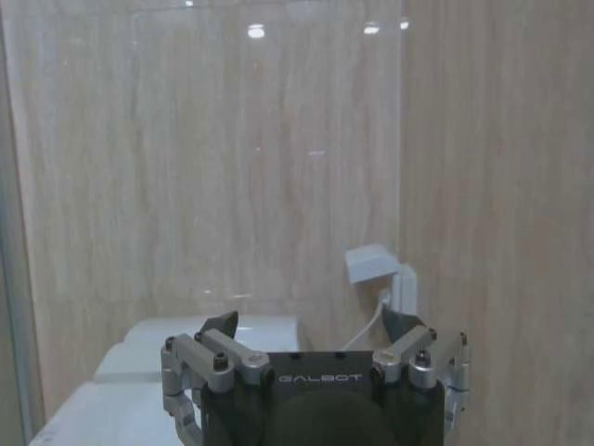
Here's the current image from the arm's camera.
> Does the point at [512, 118] or the point at [567, 315] sit farther from the camera? Use a full sentence.
Comparing how far the point at [512, 118] and the point at [567, 315] are from the camera, the farther is the point at [512, 118].
> How far into the scene is the point at [219, 344], counting from the camera? Use a full sentence.
The depth of the point at [219, 344] is 15.7 cm.
> Is it the point at [181, 374] or the point at [174, 216] that's closer to the camera? Use a full sentence.
Between the point at [181, 374] and the point at [174, 216], the lens is nearest to the point at [181, 374].
> At what distance from the camera does the point at [235, 153] appear? Use a full sentence.
The image puts the point at [235, 153] at a depth of 80.4 cm.
> depth of the point at [293, 89]
Use a full sentence.
The point at [293, 89] lies at roughly 78.5 cm from the camera.
> Straight-line distance, the point at [219, 344] to the point at [181, 374]? Use a full sentence.
The estimated distance from the point at [181, 374] to the point at [219, 344] is 2.6 cm.
> what is distance between the point at [235, 153] and the point at [512, 118]
Use a full sentence.
The vector from the point at [235, 153] to the point at [512, 118] has a length of 62.5 cm.
